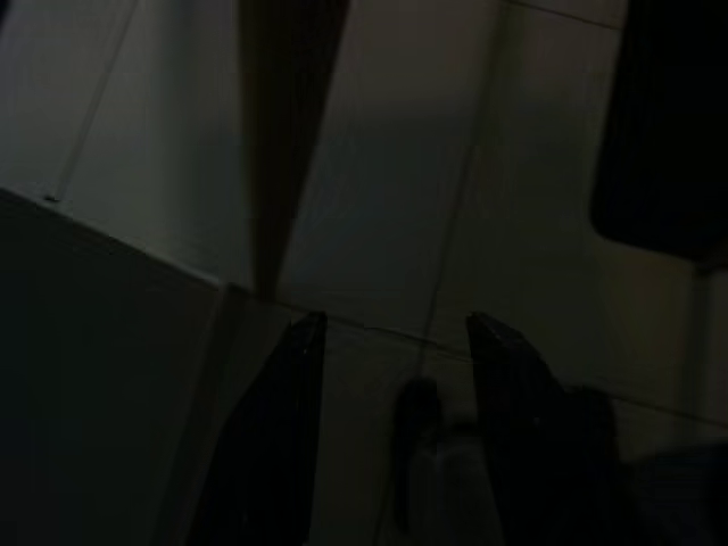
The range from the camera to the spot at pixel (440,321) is 0.659 m.
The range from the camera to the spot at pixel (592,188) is 0.713 m.
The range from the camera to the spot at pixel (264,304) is 0.656 m.
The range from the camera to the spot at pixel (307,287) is 0.661 m.
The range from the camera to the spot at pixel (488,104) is 0.732 m.
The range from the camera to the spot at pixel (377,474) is 0.622 m.
